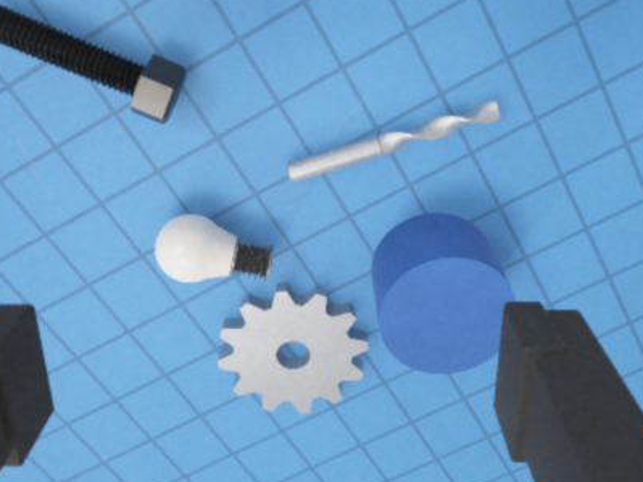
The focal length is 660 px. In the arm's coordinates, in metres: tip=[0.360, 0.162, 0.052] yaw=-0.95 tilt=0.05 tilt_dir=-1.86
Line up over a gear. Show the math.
Gear: pixel (292, 326)
Where the gripper would land: (291, 149)
Gap right in the image ≈ -0.002 m
Gap up in the image ≈ -0.071 m
Image right, in the arm's axes = (cos(yaw), sin(yaw)) = (cos(-0.95), sin(-0.95)) = (0.582, -0.813)
Image up, in the arm's axes = (-sin(yaw), cos(yaw)) = (0.813, 0.582)
Move = gap right × image right + gap up × image up = -0.002 × (0.582, -0.813) + (-0.071) × (0.813, 0.582) = (-0.059, -0.040) m
New position = tip + move = (0.360, 0.162) + (-0.059, -0.040) = (0.301, 0.122) m
Distance to move = √((-0.059)² + (-0.040)²) = 0.071 m
Lined up before the move (within 0.02 m)? 0.071 ≥ 0.02, so no
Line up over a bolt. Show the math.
Bolt: pixel (86, 60)
Where the gripper would land: (291, 149)
Gap right in the image ≈ -0.063 m
Gap up in the image ≈ 0.035 m
Image right, in the arm's axes = (cos(yaw), sin(yaw)) = (cos(-0.95), sin(-0.95)) = (0.582, -0.813)
Image up, in the arm's axes = (-sin(yaw), cos(yaw)) = (0.813, 0.582)
Move = gap right × image right + gap up × image up = -0.063 × (0.582, -0.813) + 0.035 × (0.813, 0.582) = (-0.008, 0.072) m
New position = tip + move = (0.360, 0.162) + (-0.008, 0.072) = (0.352, 0.234) m
Distance to move = √((-0.008)² + 0.072²) = 0.072 m
Lined up before the move (within 0.02 m)? 0.072 ≥ 0.02, so no
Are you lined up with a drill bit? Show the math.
Drill bit: pixel (387, 142)
Where the gripper would land: (291, 149)
Gap right in the image ≈ 0.033 m
Gap up in the image ≈ 0.003 m
Image right, in the arm's axes = (cos(yaw), sin(yaw)) = (cos(-0.95), sin(-0.95)) = (0.582, -0.813)
Image up, in the arm's axes = (-sin(yaw), cos(yaw)) = (0.813, 0.582)
Move = gap right × image right + gap up × image up = 0.033 × (0.582, -0.813) + 0.003 × (0.813, 0.582) = (0.022, -0.025) m
New position = tip + move = (0.360, 0.162) + (0.022, -0.025) = (0.382, 0.137) m
Distance to move = √(0.022² + (-0.025)²) = 0.033 m
Lined up (within 0.02 m)? 0.033 ≥ 0.02, so no
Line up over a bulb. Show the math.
Bulb: pixel (207, 252)
Where the gripper would land: (291, 149)
Gap right in the image ≈ -0.030 m
Gap up in the image ≈ -0.030 m
Image right, in the arm's axes = (cos(yaw), sin(yaw)) = (cos(-0.95), sin(-0.95)) = (0.582, -0.813)
Image up, in the arm's axes = (-sin(yaw), cos(yaw)) = (0.813, 0.582)
Move = gap right × image right + gap up × image up = -0.030 × (0.582, -0.813) + (-0.030) × (0.813, 0.582) = (-0.042, 0.007) m
New position = tip + move = (0.360, 0.162) + (-0.042, 0.007) = (0.318, 0.169) m
Distance to move = √((-0.042)² + 0.007²) = 0.043 m
Lined up before the move (within 0.02 m)? 0.043 ≥ 0.02, so no
